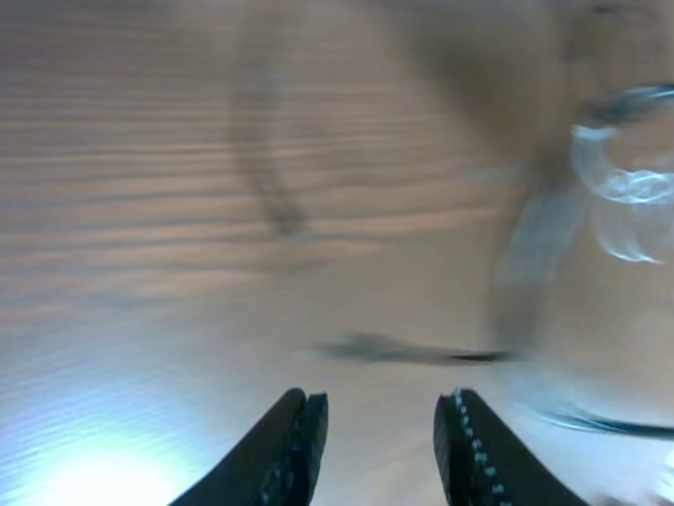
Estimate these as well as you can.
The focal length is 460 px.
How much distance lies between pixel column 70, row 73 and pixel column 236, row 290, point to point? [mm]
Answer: roughly 152 mm
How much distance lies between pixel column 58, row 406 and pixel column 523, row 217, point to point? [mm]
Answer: roughly 414 mm
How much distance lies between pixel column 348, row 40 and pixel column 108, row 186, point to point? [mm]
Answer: roughly 206 mm
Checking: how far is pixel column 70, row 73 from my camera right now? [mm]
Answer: roughly 263 mm
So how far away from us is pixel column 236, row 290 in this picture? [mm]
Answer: roughly 307 mm
